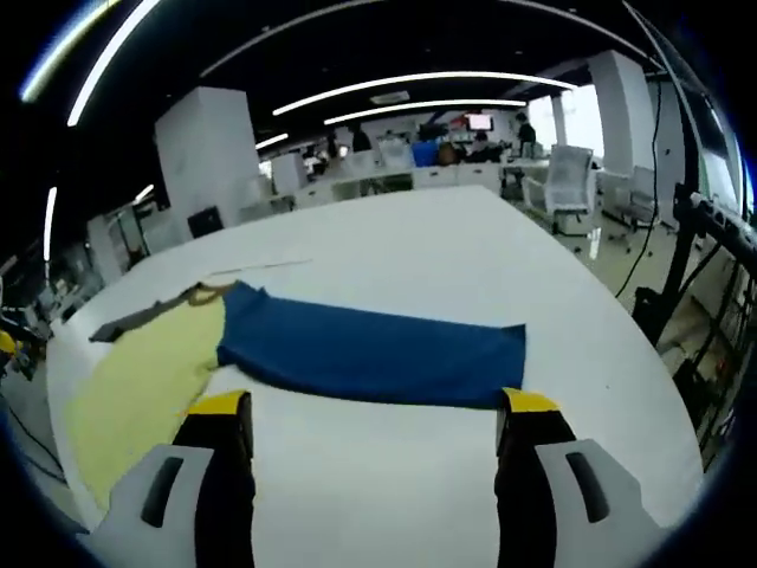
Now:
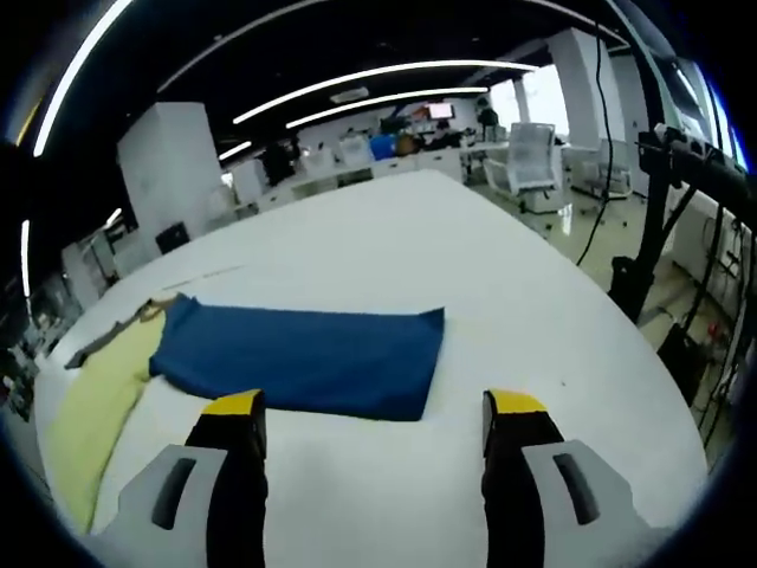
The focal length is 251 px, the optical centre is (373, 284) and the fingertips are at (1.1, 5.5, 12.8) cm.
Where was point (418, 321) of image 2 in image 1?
[502, 333]
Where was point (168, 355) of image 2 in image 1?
[239, 345]
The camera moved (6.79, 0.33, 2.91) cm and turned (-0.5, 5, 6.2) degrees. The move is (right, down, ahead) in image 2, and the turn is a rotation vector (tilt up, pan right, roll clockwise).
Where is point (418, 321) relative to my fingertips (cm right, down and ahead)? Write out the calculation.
Same point in image 1: (502, 333)
Lens distortion: too large to triangulate
Estimated depth ≈ 18.4 cm
Right of the camera = (x − centre x) × depth ÷ focal length = (418 − 373) × 18.4 ÷ 251 = 3.3 cm
Down from the camera = (y − centre y) × depth ÷ focal length = (321 − 284) × 18.4 ÷ 251 = 2.7 cm
Offset = (right, down, depth) − fingertips = (3.3, 2.7, 18.4) − (1.1, 5.5, 12.8) = (2.2, -2.8, 5.6) cm
Between the fingers? no
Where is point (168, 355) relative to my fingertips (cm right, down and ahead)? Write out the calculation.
Same point in image 1: (239, 345)
Lens distortion: too large to triangulate
Estimated depth ≈ 20.5 cm
Right of the camera ≈ -23.2 cm
Down from the camera ≈ 8.0 cm
Offset = (right, down, depth) − fingertips = (-23.2, 8.0, 20.5) − (1.1, 5.5, 12.8) = (-24.3, 2.5, 7.7) cm
Between the fingers? no
